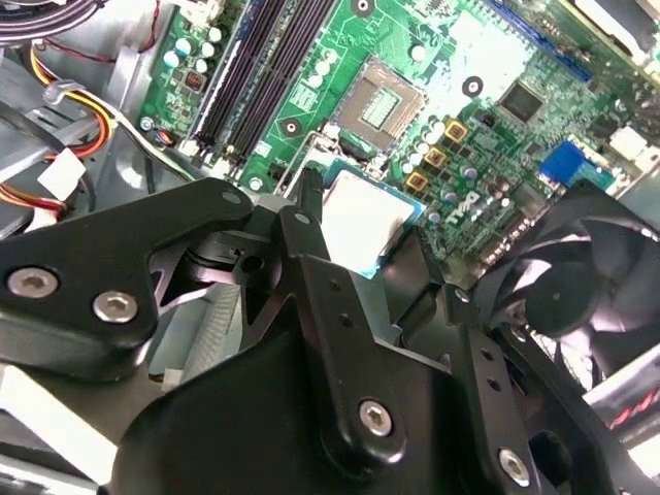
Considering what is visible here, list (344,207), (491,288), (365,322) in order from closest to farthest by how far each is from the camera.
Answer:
(365,322) → (344,207) → (491,288)

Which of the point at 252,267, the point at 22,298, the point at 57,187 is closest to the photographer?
the point at 22,298

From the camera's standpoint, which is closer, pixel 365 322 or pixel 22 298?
pixel 22 298

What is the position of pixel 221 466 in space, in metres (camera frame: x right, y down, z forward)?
(-0.014, 0.029, 0.053)

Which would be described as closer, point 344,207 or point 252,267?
point 252,267

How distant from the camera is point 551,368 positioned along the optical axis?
0.11m

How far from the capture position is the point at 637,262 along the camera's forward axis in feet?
0.53

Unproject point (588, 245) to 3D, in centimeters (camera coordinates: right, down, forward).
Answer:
(12.3, 0.0, 19.1)

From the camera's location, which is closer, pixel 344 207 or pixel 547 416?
pixel 547 416

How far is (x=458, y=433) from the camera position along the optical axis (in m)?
0.08

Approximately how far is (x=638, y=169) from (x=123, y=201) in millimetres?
316

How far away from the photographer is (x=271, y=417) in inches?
2.47

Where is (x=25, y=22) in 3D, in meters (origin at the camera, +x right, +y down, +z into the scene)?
(-0.121, -0.089, 0.161)

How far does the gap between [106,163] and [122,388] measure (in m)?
0.24

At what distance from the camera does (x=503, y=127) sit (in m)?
0.24

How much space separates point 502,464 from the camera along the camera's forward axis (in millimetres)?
67

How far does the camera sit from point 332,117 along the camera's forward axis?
237 mm

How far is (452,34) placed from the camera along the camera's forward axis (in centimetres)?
21.5

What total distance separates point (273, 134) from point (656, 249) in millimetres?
195

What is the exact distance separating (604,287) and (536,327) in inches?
1.30

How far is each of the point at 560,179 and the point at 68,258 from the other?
25.3cm

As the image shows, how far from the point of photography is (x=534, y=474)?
0.07 m

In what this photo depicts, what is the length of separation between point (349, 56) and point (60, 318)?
204 mm
